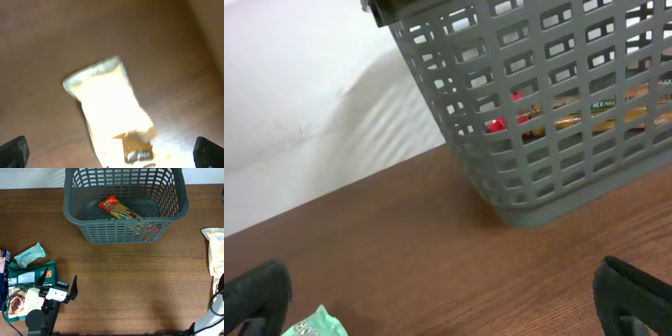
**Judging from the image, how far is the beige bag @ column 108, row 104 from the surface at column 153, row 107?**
123 millimetres

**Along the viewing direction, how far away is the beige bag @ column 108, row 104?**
408 millimetres

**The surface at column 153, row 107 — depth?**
445 millimetres

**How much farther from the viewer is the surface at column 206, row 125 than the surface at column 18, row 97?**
70 millimetres

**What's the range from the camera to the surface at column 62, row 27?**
428 millimetres

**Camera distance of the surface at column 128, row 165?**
391 millimetres

